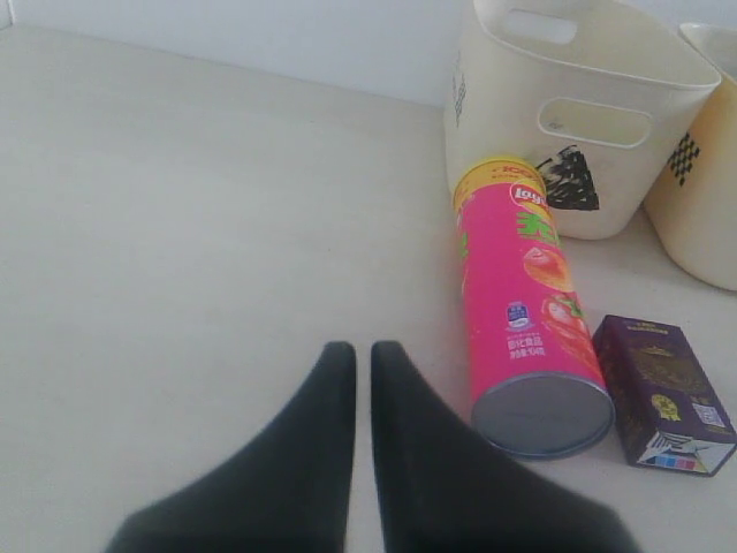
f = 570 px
<question>Next, the distance between pixel (595,313) and pixel (341,116). In centimetres, please. Roughly is fine. Tell me briefly.</question>
<answer>It comes to 33 cm.</answer>
<question>Next, the distance between pixel (435,48) and pixel (537,213). In centimetres, please. Roughly is fine. Tell me briefly.</question>
<answer>Best guess: 32 cm.</answer>
<question>Is pixel (435,48) less than 43 cm away from where the picture was taken?</question>
<answer>no</answer>
<question>how far apart pixel (130,240) and pixel (602,363)
In centimetres, please. Roughly is fine. Tell me briefly.</question>
<answer>About 32 cm.</answer>
